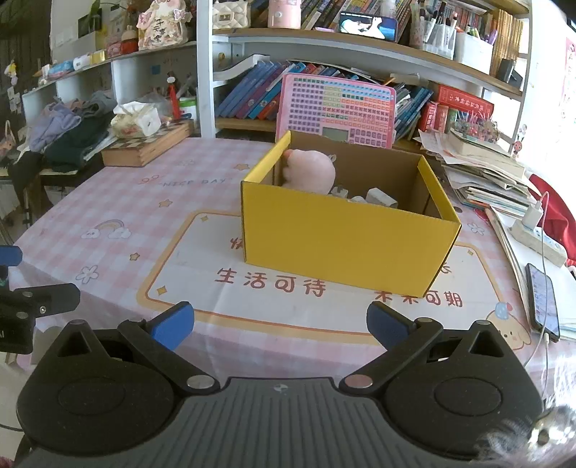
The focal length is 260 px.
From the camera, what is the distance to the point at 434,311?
295mm

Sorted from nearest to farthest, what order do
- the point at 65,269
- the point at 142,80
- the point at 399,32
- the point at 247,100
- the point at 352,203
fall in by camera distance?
the point at 352,203 < the point at 65,269 < the point at 399,32 < the point at 247,100 < the point at 142,80

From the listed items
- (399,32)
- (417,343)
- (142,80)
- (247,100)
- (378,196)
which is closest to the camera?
(417,343)

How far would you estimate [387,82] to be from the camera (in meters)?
0.624

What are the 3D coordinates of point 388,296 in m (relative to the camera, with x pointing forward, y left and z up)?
(0.315, -0.139, -0.072)

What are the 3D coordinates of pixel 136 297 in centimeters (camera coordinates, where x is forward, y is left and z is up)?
(29.7, 17.7, -7.2)

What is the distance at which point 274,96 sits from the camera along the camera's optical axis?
731 millimetres

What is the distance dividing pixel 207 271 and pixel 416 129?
0.742m

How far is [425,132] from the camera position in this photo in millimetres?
670

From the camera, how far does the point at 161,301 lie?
0.972ft

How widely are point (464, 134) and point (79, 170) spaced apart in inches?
41.21

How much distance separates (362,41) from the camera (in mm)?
529

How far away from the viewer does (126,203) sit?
465 mm

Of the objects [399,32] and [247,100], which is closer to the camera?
[399,32]

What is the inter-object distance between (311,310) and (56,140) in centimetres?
87.2

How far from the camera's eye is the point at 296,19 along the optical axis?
0.523 meters

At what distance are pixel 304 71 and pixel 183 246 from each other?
2.030ft

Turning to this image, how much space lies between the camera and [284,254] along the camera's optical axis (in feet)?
1.064

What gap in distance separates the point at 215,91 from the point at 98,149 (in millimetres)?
390

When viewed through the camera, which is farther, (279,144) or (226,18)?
(226,18)

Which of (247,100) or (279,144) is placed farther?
(247,100)

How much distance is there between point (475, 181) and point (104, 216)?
31.32 inches

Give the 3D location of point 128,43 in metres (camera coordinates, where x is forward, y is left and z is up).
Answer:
(0.638, 0.522, 0.684)
